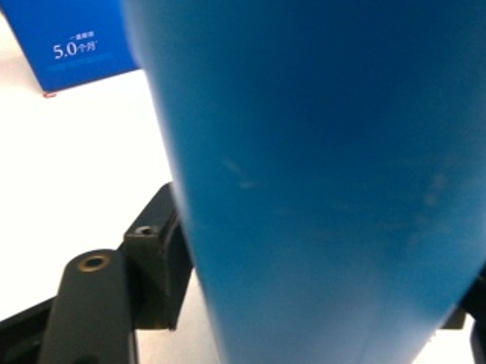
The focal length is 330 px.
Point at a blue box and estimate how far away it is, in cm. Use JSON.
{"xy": [67, 31], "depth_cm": 25.3}
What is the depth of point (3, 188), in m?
0.195
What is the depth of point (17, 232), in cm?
17.2
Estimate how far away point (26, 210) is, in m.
0.183
